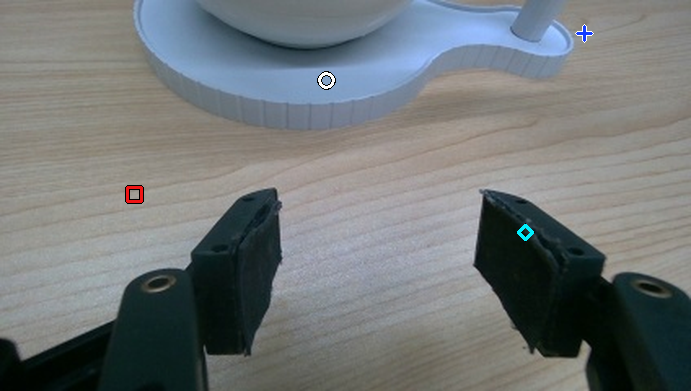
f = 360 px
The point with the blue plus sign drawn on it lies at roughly 261 millimetres from the camera.
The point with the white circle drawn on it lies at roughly 170 millimetres from the camera.
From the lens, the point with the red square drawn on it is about 136 millimetres away.
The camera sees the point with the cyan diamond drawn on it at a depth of 79 millimetres.
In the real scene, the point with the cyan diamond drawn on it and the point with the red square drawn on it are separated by 135 millimetres, point to point.
